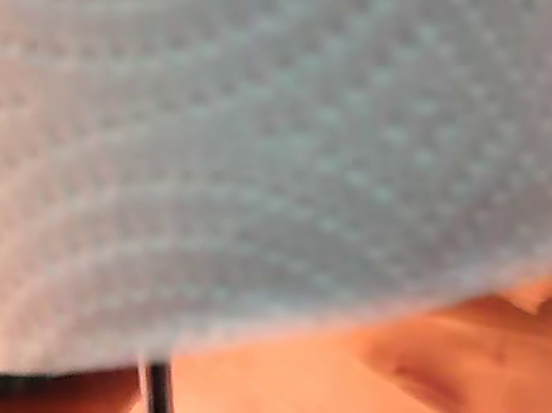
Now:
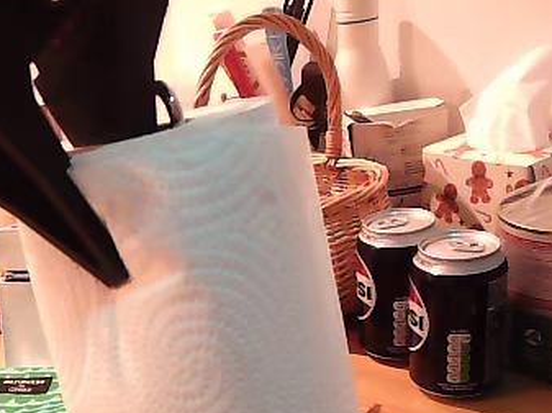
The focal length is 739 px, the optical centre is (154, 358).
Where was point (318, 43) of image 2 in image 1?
out of view
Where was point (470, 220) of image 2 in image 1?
out of view
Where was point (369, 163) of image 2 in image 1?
out of view
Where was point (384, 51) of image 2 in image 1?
out of view
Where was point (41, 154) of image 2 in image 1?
out of view
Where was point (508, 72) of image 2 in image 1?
out of view
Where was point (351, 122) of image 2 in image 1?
out of view
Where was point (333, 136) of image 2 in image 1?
out of view
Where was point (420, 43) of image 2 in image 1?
out of view
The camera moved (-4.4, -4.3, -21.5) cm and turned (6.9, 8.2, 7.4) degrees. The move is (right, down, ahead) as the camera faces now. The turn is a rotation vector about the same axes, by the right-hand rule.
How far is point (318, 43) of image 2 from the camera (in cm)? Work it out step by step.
In image 1: out of view, so can't triangulate
Estimated depth ≈ 70.1 cm
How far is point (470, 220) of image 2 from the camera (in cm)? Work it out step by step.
In image 1: out of view, so can't triangulate
Estimated depth ≈ 69.6 cm
